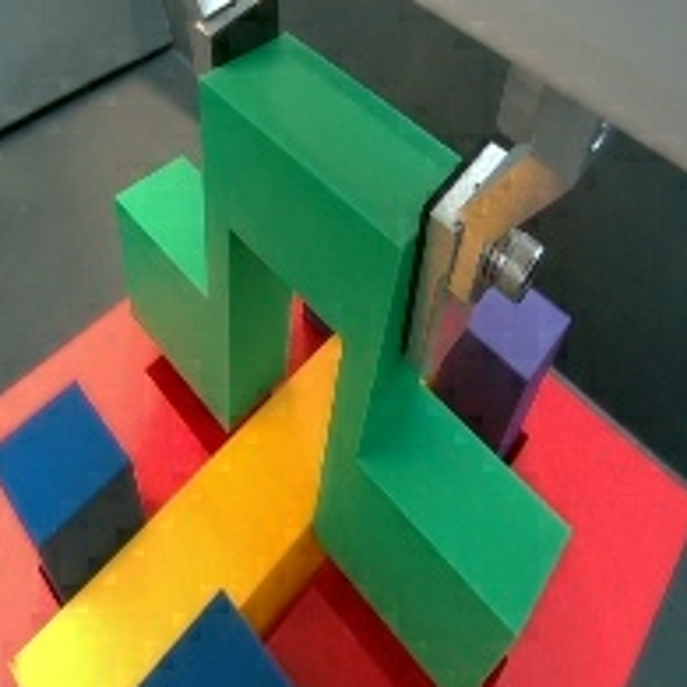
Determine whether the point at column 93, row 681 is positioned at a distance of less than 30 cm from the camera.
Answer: Yes.
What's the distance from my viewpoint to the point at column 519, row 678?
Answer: 18.8 cm.
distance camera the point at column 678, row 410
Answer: 29.6 cm.
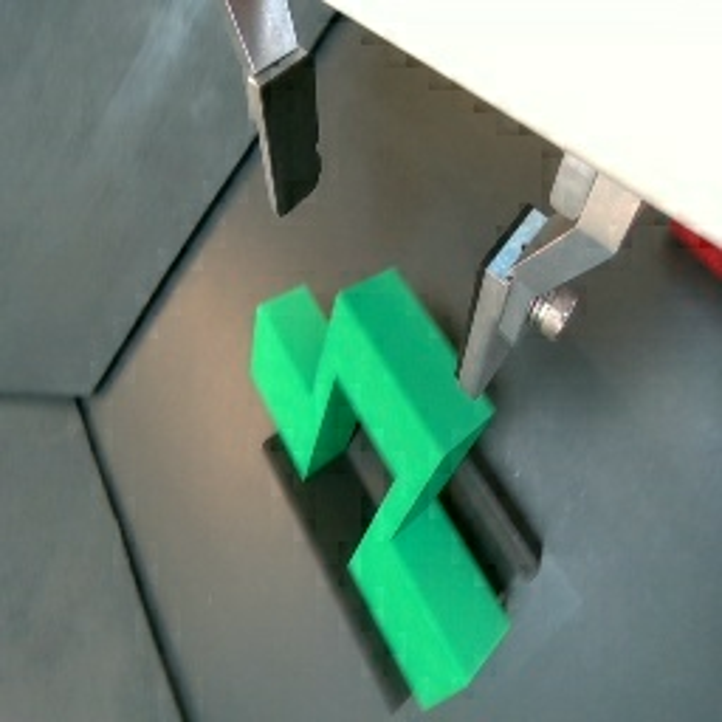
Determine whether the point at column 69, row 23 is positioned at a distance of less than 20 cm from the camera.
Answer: No.
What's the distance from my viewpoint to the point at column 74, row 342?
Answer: 34.1 cm.
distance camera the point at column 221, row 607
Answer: 29.1 cm.
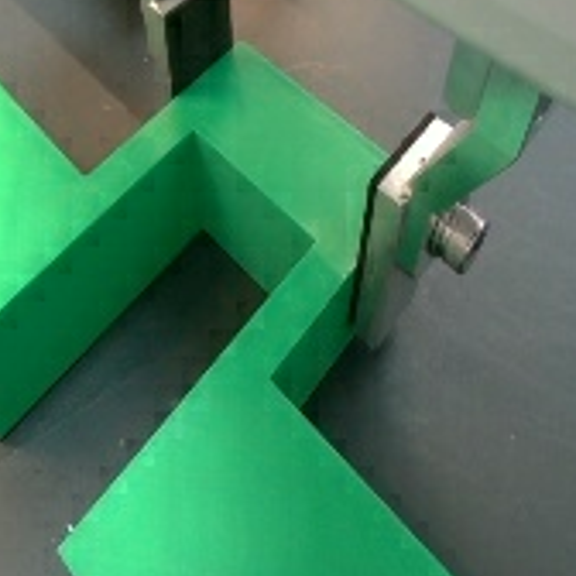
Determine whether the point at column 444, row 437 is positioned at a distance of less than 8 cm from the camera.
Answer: No.
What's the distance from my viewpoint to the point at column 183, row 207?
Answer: 16.7 cm.
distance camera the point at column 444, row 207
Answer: 11.7 cm.
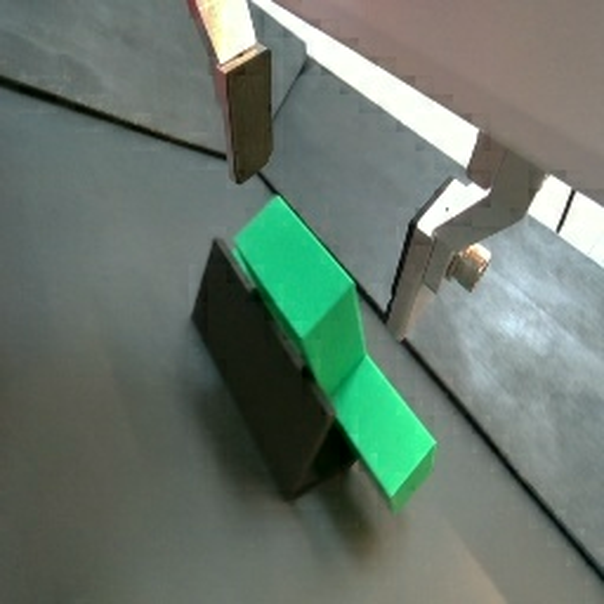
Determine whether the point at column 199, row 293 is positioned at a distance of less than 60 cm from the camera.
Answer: Yes.
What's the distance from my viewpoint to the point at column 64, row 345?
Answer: 19.2 cm.
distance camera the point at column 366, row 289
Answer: 43.4 cm.
